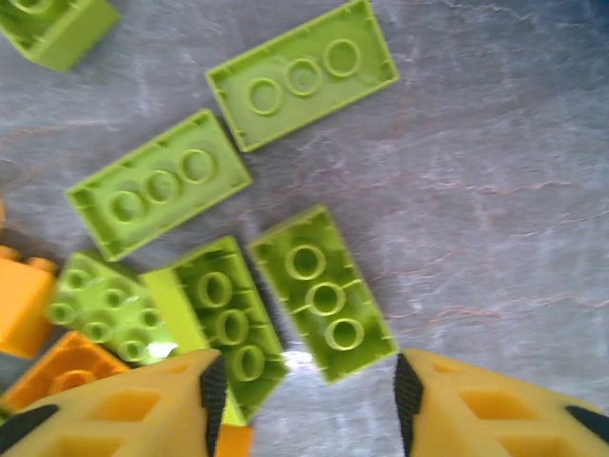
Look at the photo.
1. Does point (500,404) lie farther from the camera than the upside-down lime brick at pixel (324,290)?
No
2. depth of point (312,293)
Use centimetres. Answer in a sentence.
Relative to the camera, point (312,293) sits at a depth of 14.1 centimetres.
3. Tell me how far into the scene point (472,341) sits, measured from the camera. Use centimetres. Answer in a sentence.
Point (472,341) sits 16.7 centimetres from the camera.
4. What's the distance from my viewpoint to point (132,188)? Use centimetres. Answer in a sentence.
The distance from the camera to point (132,188) is 14.6 centimetres.
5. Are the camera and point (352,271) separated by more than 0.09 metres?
Yes
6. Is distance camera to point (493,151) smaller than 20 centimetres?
Yes
